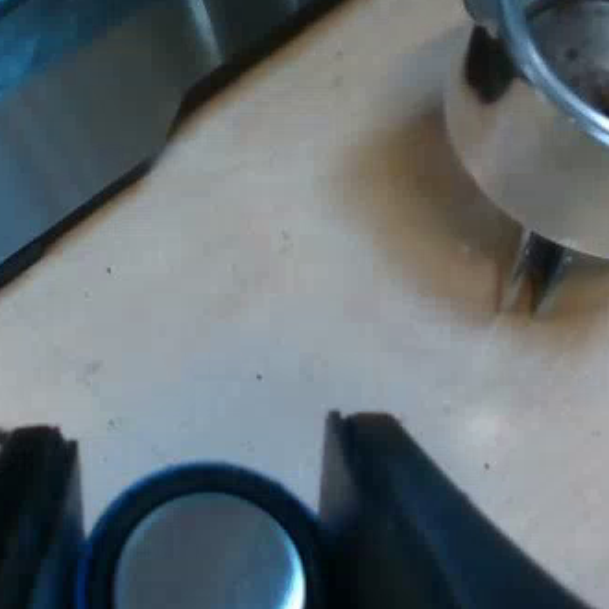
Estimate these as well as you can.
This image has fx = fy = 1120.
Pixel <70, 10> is 0.052 meters above the countertop.
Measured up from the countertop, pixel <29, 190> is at 0.029 meters.
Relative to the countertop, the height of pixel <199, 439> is 0.000 meters.
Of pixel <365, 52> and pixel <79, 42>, pixel <365, 52> is lower.
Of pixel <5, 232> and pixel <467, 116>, pixel <5, 232> is lower.
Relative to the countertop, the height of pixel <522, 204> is 0.041 meters.
